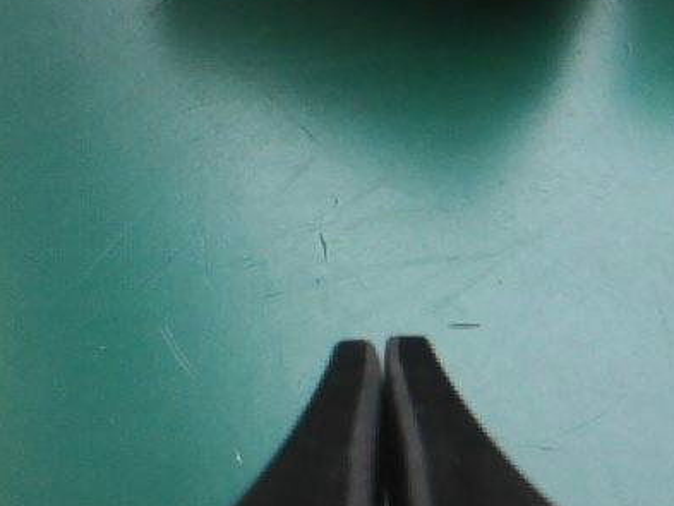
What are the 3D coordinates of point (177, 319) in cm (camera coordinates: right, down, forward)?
(-4.9, 2.0, 26.6)

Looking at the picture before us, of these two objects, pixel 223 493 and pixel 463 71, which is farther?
pixel 463 71

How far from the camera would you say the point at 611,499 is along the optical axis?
239 millimetres

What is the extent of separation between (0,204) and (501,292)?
0.165m

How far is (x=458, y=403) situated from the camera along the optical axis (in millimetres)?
98

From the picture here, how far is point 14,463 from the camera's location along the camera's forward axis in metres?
0.251

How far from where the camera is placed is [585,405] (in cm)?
24.9

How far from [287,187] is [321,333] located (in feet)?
0.172

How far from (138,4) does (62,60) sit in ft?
0.117

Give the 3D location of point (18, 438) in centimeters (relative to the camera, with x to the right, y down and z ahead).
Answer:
(-9.0, 5.2, 25.3)

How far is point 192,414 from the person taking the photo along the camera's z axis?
0.254 m

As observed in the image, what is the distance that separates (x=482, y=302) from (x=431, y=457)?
0.592 ft

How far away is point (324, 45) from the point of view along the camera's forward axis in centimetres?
30.7

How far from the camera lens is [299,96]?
0.978 feet

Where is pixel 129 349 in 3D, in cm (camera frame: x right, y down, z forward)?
(-6.2, 2.9, 26.3)

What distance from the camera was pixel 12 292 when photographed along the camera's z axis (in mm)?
272

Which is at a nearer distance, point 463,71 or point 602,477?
point 602,477

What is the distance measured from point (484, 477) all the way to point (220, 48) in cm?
25.2

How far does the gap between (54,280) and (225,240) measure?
5.4 cm

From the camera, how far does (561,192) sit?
277mm
